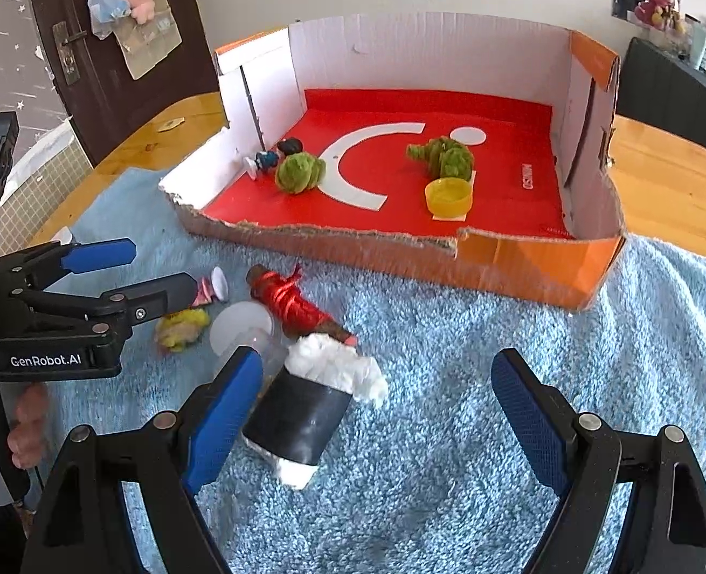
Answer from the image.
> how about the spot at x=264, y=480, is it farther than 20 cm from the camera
No.
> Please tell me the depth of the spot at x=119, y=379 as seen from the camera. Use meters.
Approx. 0.17 m.
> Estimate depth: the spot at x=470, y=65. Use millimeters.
Approx. 237 mm.
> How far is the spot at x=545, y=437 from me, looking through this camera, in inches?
Approx. 3 in.
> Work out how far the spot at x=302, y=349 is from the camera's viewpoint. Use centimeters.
Approx. 13 cm.
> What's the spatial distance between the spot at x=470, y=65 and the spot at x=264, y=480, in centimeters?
Approx. 34 cm.
